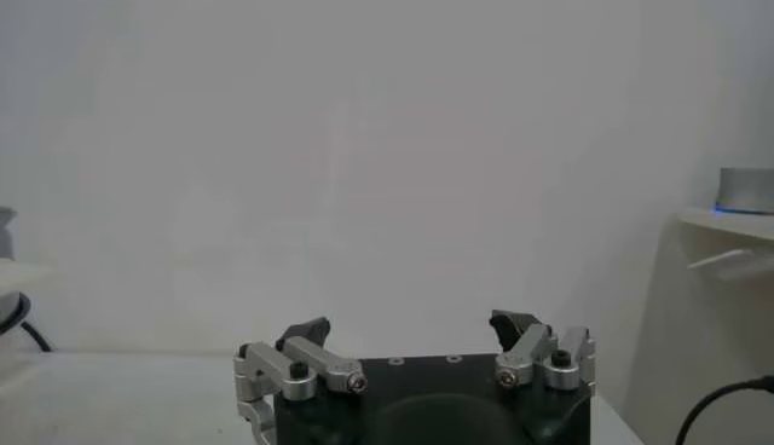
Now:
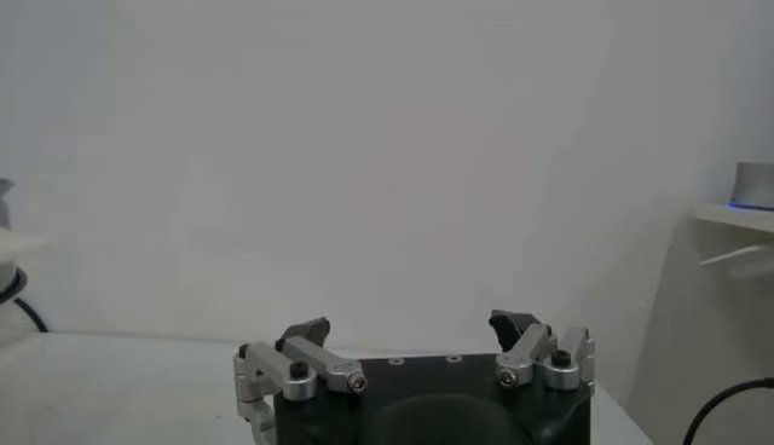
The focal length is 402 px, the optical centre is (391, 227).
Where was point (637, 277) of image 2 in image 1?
[629, 281]
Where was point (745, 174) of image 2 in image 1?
[729, 179]
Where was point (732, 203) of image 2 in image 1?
[717, 208]
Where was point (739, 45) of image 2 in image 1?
[719, 53]
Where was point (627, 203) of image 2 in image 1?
[615, 209]
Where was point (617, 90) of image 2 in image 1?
[602, 99]
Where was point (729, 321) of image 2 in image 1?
[719, 322]
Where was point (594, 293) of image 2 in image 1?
[586, 298]
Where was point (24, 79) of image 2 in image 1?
[22, 104]
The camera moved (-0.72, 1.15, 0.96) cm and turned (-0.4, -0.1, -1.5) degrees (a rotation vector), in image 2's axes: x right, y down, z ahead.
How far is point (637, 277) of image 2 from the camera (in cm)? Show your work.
Match in image 1: (629, 281)
Lens distortion: small
Corrected for the turn = (629, 281) rotated by (0.4, 0.1, 1.5) degrees = (628, 284)
Parallax in x = 628 − 637 = -9 px, too small to triangulate
Depth ≈ 51.0 cm
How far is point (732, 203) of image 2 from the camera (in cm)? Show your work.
Match in image 1: (717, 208)
Lens distortion: small
Corrected for the turn = (717, 208) rotated by (0.4, 0.1, 1.5) degrees = (719, 214)
Parallax in x = 719 − 732 = -13 px
Pixels from centre = 719 − 391 = 328 px
Depth = (focal length × move right − pixels from centre × move ahead) ÷ parallax = (402 × (-0.72) − 328 × 0.96) ÷ (-13) = (-289.44 − 314.88) ÷ (-13) = -604.32 ÷ (-13) = 46.5 cm
